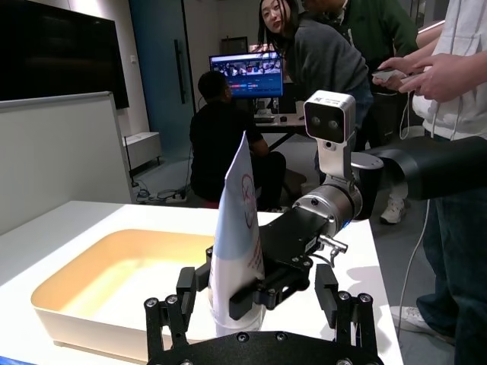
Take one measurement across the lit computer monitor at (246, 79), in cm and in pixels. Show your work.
Real span ≈ 32.7 cm
Endpoints: (245, 53), (248, 97)
Span in pixels = √((248 − 245)² + (97 − 53)²) = 44 px
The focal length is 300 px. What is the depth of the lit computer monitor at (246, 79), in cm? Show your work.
Depth = focal length × real span / span in pixels = 300 × 32.7 / 44 = 223.0 cm
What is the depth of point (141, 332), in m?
0.39
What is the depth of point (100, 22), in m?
2.99
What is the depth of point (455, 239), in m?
0.79
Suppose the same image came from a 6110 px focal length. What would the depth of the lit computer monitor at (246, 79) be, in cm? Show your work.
Depth = focal length × real span / span in pixels = 6110 × 32.7 / 44 = 4540.8 cm
